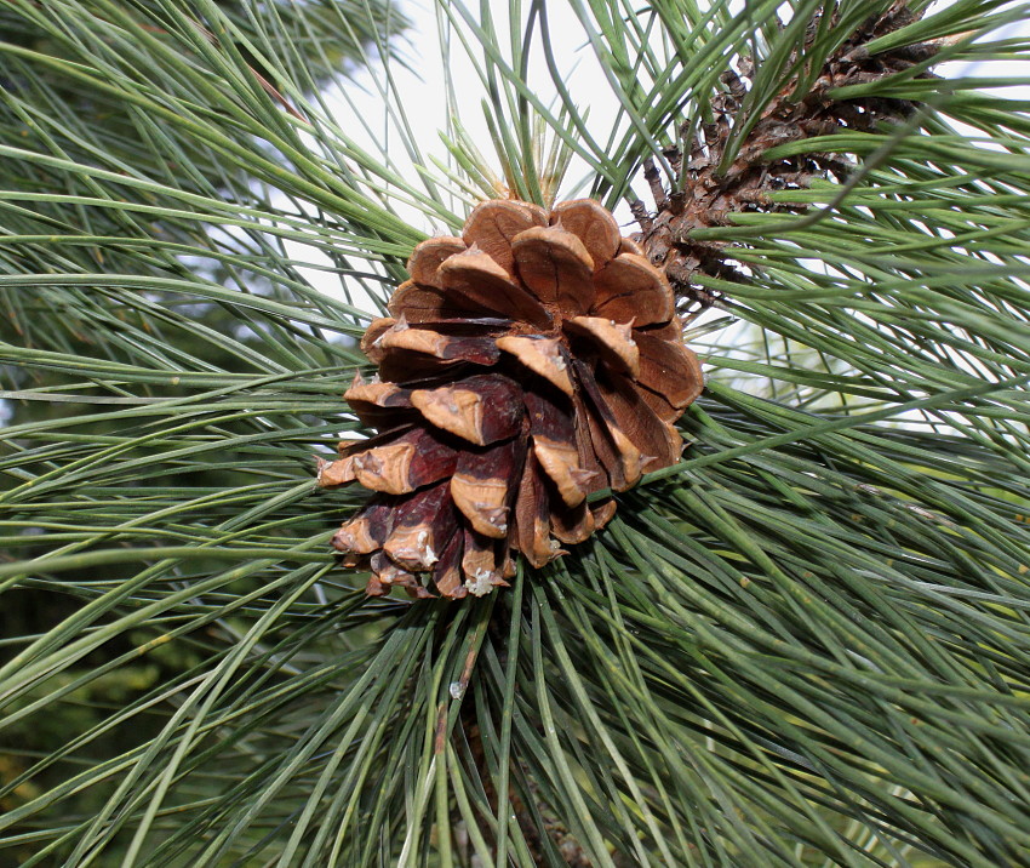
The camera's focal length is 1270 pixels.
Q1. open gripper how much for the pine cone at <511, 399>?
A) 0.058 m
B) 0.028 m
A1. A

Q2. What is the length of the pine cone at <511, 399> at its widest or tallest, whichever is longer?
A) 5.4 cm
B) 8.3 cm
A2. B

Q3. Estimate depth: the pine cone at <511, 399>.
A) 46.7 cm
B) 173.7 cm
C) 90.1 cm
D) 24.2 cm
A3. D

